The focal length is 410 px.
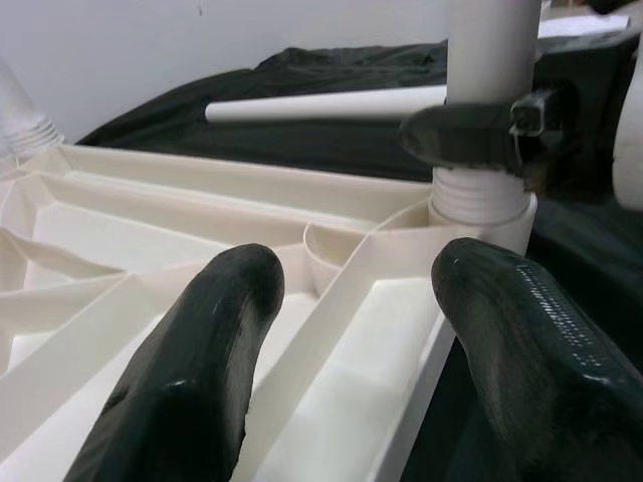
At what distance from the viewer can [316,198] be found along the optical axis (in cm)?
27.6

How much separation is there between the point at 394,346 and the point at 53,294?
0.18 meters

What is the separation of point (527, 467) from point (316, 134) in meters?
0.39

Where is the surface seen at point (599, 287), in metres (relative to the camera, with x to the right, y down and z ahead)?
(0.131, 0.022, 0.198)

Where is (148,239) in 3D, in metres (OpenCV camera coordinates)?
(-0.130, -0.002, 0.289)

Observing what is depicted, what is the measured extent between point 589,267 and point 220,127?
42.0cm

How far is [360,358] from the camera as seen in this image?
6.62 inches

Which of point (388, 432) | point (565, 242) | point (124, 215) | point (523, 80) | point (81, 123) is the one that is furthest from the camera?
point (81, 123)

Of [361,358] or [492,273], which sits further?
[361,358]

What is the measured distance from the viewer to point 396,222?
0.23m

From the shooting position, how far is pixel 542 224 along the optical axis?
24.3 cm

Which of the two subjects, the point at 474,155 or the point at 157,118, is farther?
the point at 157,118

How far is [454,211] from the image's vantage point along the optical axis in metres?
0.21

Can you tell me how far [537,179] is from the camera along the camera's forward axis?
178 millimetres

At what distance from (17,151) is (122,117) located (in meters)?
0.13

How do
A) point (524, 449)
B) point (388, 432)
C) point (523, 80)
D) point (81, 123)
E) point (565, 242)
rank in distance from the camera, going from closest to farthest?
point (524, 449) → point (388, 432) → point (523, 80) → point (565, 242) → point (81, 123)

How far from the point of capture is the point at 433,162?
0.670 feet

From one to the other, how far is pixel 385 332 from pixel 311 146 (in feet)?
0.86

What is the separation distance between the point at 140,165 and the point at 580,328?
1.226ft

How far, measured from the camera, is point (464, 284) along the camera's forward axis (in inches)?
3.36

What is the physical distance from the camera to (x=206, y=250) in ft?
0.87

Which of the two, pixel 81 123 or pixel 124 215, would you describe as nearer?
pixel 124 215

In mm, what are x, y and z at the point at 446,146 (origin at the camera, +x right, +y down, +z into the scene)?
(55, -45, 192)
